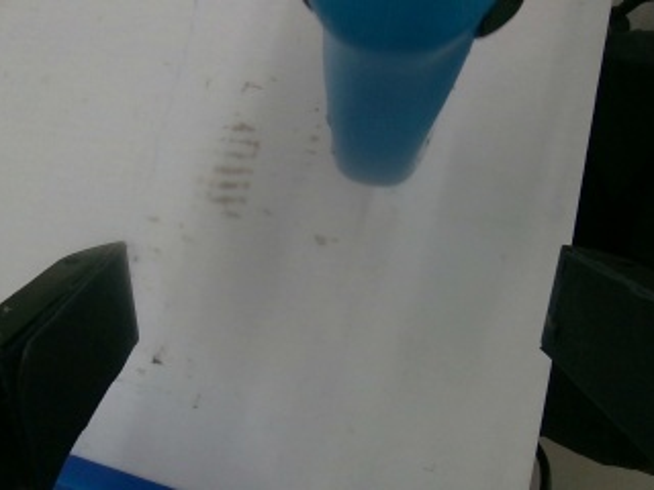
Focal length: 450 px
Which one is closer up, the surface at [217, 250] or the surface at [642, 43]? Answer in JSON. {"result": "surface at [217, 250]"}
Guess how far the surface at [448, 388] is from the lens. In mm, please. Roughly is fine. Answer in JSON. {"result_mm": 295}
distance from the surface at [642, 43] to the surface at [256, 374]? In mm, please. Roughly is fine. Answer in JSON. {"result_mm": 457}
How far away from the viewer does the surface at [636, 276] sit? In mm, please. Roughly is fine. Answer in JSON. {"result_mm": 75}
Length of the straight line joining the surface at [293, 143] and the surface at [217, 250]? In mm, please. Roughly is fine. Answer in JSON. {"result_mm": 95}
